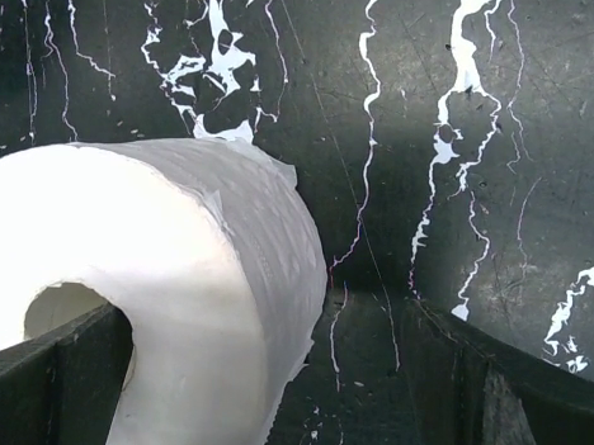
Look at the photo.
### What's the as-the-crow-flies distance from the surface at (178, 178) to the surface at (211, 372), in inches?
2.0 inches

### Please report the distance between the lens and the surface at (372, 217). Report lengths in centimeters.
21.5 centimeters

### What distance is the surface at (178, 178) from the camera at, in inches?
5.0 inches

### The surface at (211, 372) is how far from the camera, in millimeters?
128 millimeters

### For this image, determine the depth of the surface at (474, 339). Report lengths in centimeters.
10.6 centimeters

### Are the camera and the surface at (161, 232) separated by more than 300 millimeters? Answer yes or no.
no

